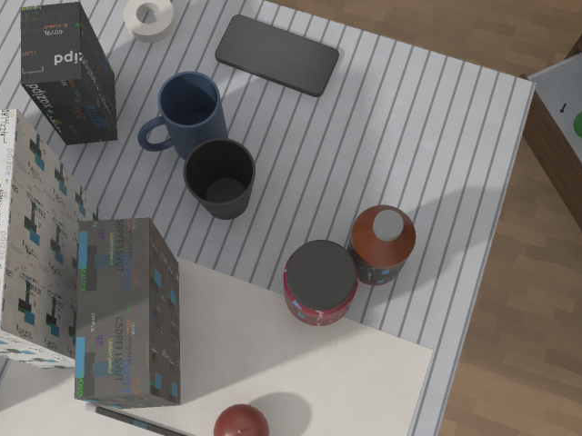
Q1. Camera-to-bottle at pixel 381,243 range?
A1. I'd estimate 77.2 centimeters.

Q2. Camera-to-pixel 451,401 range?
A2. I'd estimate 171.0 centimeters.

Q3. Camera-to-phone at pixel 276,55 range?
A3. I'd estimate 96.4 centimeters.

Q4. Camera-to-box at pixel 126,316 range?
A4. I'd estimate 68.2 centimeters.

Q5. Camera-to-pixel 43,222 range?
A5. I'd estimate 69.5 centimeters.

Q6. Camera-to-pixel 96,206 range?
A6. I'd estimate 89.6 centimeters.

